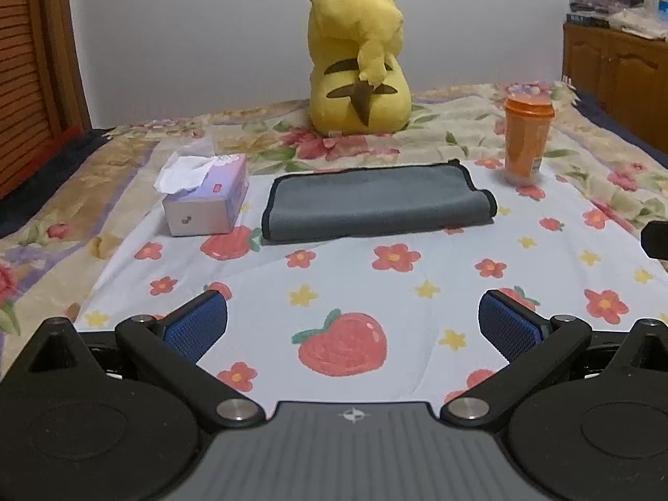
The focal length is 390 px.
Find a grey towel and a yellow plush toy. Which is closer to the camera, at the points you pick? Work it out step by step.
Grey towel: at (379, 200), depth ≈ 53.7 cm
Yellow plush toy: at (359, 86), depth ≈ 80.2 cm
Depths: 53.7 < 80.2
Closer: grey towel
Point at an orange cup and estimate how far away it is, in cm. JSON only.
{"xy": [529, 115], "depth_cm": 53.6}
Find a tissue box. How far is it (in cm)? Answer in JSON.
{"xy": [207, 210], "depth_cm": 48.7}
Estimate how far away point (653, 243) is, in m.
0.155
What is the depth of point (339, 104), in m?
0.834
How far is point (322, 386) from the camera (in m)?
0.290
